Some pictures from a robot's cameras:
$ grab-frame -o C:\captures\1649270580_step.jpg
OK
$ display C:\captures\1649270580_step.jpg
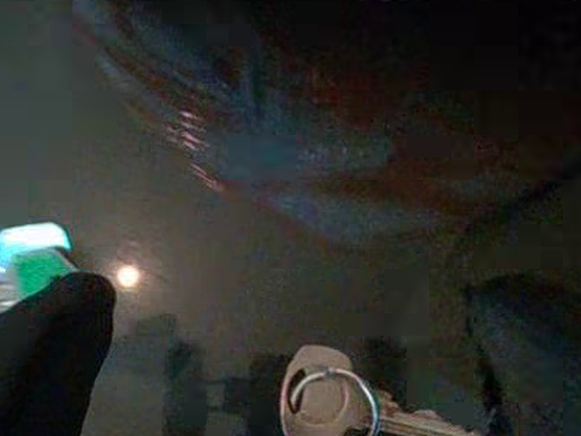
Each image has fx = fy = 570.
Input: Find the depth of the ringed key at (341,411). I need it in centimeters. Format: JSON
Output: {"value_cm": 14.4}
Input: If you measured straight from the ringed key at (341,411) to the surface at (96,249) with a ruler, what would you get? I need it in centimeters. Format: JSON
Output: {"value_cm": 8.1}
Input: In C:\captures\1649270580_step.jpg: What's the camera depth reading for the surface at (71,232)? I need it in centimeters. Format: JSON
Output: {"value_cm": 15.9}
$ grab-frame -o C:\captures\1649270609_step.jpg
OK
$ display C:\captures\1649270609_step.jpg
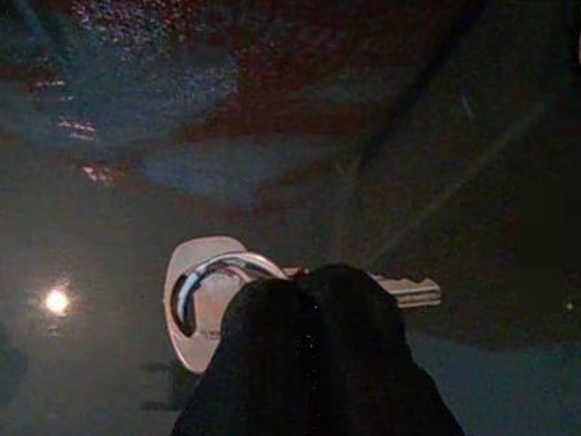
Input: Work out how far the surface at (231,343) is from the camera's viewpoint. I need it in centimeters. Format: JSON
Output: {"value_cm": 7.5}
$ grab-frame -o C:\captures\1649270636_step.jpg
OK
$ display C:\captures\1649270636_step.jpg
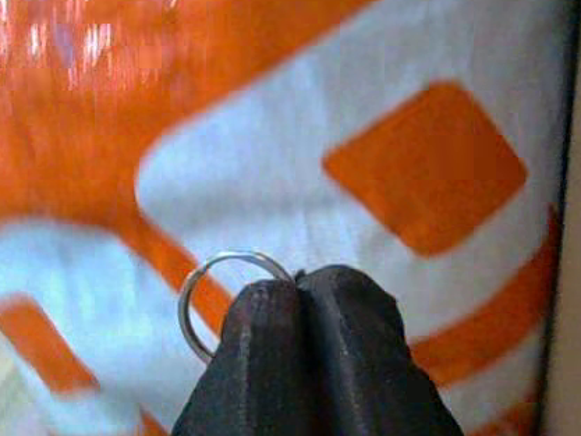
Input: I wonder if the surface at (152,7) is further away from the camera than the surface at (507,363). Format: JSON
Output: {"value": false}
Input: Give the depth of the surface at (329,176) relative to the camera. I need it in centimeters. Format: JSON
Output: {"value_cm": 18.2}
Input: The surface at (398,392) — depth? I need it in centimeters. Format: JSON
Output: {"value_cm": 6.5}
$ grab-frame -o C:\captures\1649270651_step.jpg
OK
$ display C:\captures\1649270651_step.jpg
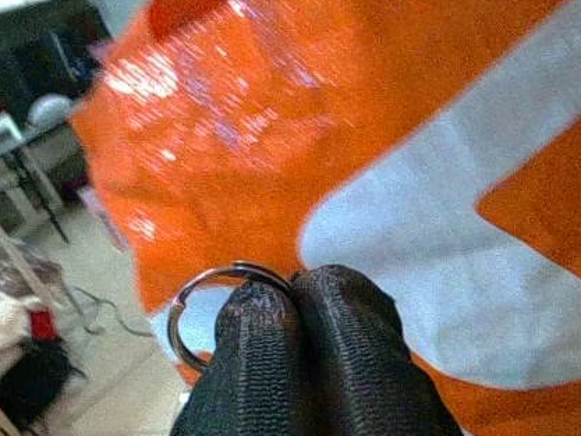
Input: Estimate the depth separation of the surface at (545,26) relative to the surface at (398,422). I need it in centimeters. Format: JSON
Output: {"value_cm": 10.5}
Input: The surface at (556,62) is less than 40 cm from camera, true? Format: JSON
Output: {"value": true}
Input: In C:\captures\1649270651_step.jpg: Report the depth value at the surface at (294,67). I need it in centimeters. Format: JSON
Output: {"value_cm": 19.1}
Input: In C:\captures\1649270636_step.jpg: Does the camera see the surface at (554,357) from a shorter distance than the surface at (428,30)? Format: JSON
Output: {"value": false}
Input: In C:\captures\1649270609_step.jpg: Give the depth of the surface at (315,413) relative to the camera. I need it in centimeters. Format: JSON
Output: {"value_cm": 6.6}
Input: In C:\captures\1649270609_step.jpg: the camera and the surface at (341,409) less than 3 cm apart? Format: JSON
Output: {"value": false}
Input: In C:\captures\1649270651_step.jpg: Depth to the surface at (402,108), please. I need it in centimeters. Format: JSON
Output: {"value_cm": 18.1}
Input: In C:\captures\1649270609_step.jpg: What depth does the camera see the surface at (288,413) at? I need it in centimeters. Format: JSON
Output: {"value_cm": 6.2}
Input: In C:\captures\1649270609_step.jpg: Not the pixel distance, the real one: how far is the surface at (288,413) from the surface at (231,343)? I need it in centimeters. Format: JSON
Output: {"value_cm": 1.6}
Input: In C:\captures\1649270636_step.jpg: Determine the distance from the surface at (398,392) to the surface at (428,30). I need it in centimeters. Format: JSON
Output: {"value_cm": 12.8}
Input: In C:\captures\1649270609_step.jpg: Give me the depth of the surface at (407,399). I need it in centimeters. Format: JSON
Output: {"value_cm": 6.6}
